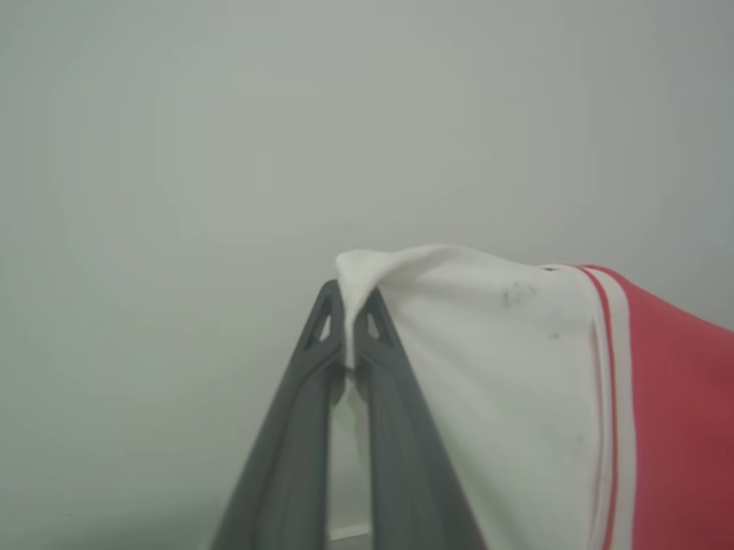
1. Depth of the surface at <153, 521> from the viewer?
About 20 inches.
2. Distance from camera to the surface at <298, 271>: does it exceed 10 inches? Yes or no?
yes
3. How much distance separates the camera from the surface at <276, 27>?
Around 13 inches.
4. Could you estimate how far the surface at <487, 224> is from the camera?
15 inches or so.
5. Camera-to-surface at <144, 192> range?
Roughly 13 inches.
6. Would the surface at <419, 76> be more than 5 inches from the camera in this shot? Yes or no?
yes
